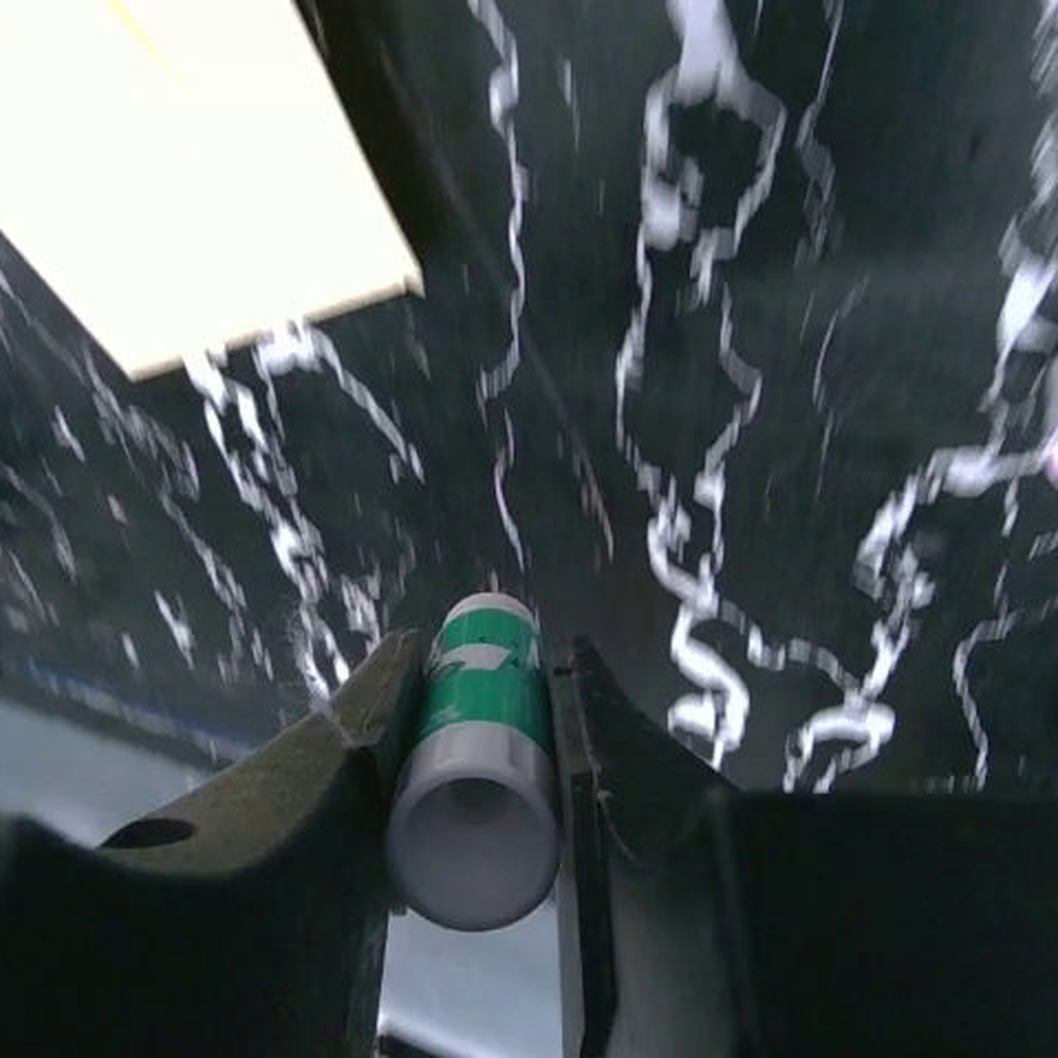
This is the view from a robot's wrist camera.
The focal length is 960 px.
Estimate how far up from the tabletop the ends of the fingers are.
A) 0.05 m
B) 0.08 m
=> B
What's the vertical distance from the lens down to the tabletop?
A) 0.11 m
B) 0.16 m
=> B
